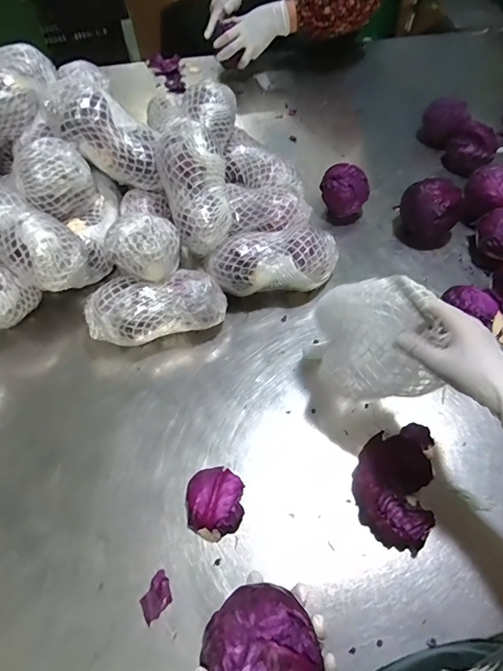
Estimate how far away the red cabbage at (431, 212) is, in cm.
73.8
